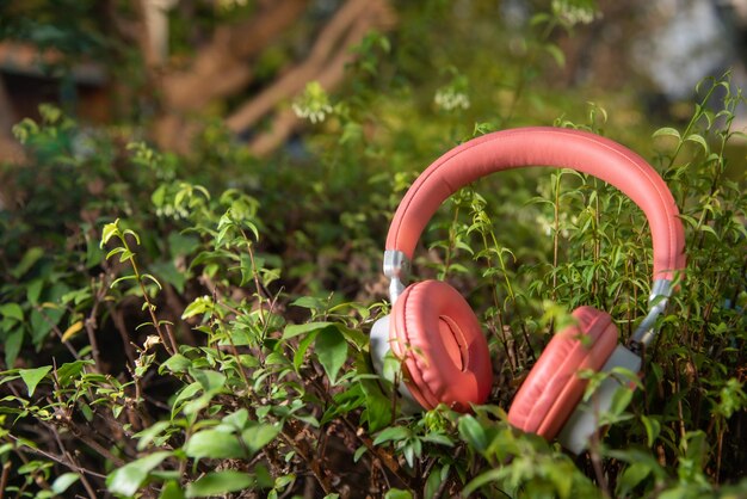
The breadth of the green leaf at [214, 445] is about 14 millimeters.
The breadth of the headphones at [458, 332] is about 162 millimeters.
The real-world length of the silver headphone slider at [653, 314] comes to approximately 41 millimeters.
